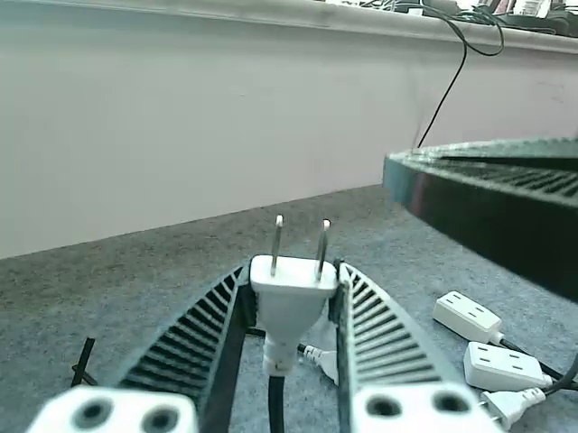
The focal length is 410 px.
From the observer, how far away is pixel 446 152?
123 millimetres

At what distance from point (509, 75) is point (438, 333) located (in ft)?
2.030

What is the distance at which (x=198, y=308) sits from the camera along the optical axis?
0.354 feet

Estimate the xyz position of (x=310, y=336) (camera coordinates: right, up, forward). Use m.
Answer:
(0.018, -0.104, 0.355)

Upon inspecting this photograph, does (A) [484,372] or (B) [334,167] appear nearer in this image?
(A) [484,372]

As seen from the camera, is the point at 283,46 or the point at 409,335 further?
the point at 283,46

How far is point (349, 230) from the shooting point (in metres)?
0.563

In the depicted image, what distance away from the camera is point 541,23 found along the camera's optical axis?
77.0 cm

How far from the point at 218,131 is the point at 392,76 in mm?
297

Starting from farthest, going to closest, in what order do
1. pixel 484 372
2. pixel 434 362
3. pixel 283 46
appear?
pixel 283 46
pixel 484 372
pixel 434 362

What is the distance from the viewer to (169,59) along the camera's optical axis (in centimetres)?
44.1

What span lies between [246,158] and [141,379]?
0.471 metres

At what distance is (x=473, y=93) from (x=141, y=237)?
0.619m

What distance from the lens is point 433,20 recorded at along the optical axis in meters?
0.589

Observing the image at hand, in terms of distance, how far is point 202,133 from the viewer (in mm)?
494

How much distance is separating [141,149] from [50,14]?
5.89 inches

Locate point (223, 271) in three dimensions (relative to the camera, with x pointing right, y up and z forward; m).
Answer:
(-0.070, -0.059, 0.435)

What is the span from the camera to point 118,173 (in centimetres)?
45.7

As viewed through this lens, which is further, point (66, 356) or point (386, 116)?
point (386, 116)

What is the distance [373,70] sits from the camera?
1.979ft

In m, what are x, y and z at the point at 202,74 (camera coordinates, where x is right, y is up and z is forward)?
(-0.099, 0.162, 0.467)

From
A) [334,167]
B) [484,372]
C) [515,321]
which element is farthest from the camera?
[334,167]

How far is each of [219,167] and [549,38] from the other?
669 millimetres
